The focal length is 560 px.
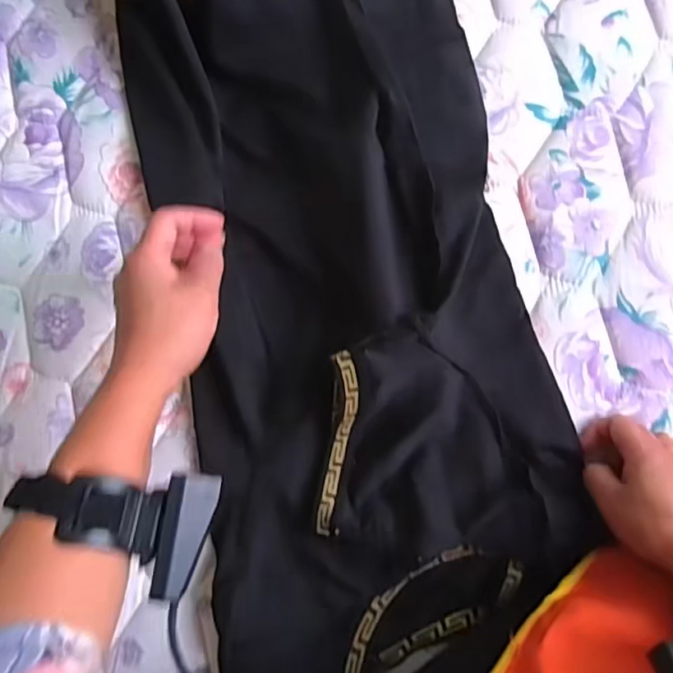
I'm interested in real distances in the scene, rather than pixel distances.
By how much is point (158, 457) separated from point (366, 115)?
0.32m

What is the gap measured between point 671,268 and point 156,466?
1.489 feet

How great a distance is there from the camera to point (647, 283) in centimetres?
45.3

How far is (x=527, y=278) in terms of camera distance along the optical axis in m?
0.46

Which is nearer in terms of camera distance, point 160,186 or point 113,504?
point 113,504

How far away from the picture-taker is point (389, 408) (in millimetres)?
445

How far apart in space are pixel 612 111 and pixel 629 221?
3.86 inches

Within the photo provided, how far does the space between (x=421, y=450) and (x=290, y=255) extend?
0.19 m

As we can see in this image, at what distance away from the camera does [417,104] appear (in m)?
0.43

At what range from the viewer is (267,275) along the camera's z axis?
46.5 centimetres

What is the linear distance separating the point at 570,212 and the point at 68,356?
0.45 meters

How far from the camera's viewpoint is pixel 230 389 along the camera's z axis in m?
0.45

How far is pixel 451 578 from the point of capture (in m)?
0.46

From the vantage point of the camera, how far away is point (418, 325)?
0.41 meters

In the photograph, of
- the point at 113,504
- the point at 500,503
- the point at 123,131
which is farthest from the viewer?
the point at 123,131

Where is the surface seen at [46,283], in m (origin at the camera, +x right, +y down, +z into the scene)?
(-0.254, -0.047, 0.496)

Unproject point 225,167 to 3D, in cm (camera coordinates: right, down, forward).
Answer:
(-9.7, -14.9, 48.7)

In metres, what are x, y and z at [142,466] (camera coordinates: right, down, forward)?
(-0.111, 0.074, 0.327)

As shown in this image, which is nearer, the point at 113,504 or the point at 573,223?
the point at 113,504

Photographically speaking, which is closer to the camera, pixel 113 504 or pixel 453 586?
pixel 113 504

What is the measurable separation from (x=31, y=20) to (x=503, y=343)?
0.52 m

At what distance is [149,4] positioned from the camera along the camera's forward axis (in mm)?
440

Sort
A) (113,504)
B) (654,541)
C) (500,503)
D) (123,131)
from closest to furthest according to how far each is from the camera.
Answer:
(113,504)
(654,541)
(500,503)
(123,131)
